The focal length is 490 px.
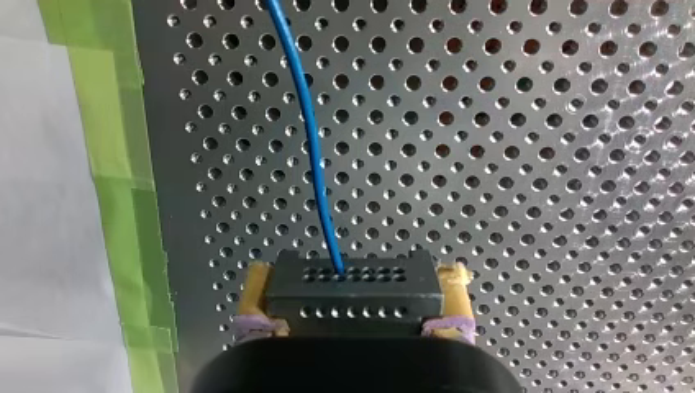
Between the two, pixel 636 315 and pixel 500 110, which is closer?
pixel 500 110

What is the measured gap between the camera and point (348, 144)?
0.31 metres

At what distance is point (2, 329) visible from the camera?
0.40 m

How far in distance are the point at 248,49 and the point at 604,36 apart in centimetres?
19.3

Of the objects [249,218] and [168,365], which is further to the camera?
[168,365]

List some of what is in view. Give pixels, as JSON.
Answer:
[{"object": "thin blue cable", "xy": [307, 123]}, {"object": "black connector", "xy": [353, 274]}]

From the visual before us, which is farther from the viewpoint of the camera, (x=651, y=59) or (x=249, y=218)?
(x=249, y=218)

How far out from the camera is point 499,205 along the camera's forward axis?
0.32 metres

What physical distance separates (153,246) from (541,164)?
0.27 meters

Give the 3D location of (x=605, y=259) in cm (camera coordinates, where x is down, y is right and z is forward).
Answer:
(3.3, 17.4, 33.7)

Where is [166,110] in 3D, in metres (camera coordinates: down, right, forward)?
(-0.060, -0.111, 0.299)

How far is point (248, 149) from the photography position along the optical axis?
0.31 metres

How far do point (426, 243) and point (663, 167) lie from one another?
15.0cm

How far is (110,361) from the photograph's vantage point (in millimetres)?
409

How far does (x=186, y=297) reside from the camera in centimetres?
37.1

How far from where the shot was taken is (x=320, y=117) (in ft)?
0.97

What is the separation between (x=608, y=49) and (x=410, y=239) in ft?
0.53

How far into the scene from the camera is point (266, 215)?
1.100 feet
